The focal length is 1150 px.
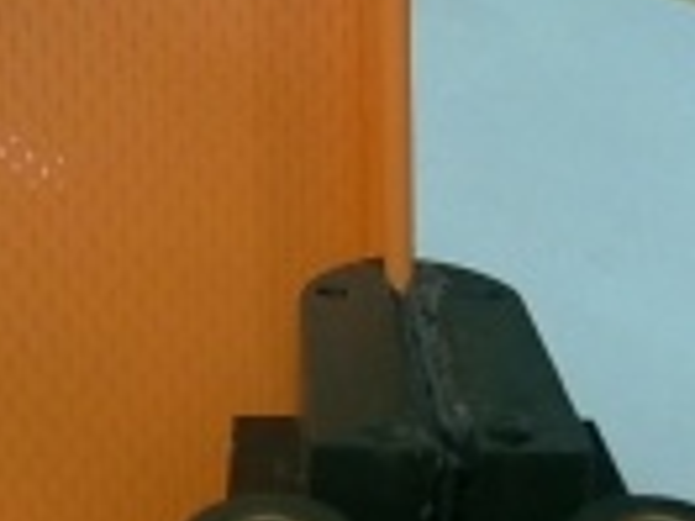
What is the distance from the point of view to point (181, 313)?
0.114 m

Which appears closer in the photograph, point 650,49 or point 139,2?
point 139,2

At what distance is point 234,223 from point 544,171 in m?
0.222

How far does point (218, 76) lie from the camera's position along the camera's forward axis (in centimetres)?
11.1

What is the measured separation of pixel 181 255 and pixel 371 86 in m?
0.026

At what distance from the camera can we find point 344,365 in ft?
0.279

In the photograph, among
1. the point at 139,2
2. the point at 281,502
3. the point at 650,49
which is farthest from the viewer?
the point at 650,49

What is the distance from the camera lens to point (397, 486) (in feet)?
0.246

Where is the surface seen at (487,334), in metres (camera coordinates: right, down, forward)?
(0.011, 0.006, 0.091)

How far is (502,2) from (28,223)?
315 millimetres

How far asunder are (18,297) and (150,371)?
15 millimetres

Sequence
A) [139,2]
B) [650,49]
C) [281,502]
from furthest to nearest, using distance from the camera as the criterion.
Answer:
[650,49] > [139,2] > [281,502]

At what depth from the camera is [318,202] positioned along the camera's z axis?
4.46 inches

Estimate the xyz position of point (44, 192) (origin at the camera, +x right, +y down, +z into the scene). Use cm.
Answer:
(-2.9, -0.7, 11.0)

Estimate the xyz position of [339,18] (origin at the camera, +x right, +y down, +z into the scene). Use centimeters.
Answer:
(-0.1, -2.3, 11.0)

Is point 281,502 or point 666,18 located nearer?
point 281,502

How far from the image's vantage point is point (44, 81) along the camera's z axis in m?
0.108

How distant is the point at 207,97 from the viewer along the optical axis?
11.1 cm

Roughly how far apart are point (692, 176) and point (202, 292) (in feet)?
0.776

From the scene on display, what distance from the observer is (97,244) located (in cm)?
11.1

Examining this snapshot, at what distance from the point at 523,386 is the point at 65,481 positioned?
0.054 meters

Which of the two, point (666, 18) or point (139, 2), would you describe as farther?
point (666, 18)

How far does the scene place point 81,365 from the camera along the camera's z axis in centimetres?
11.3
